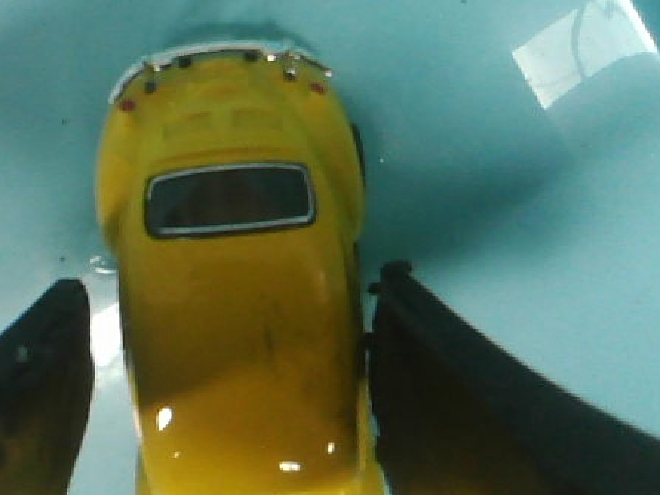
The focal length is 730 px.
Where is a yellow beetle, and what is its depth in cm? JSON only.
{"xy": [232, 194], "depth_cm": 11.0}
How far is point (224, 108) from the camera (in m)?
0.117
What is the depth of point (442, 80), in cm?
13.3
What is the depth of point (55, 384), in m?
0.095
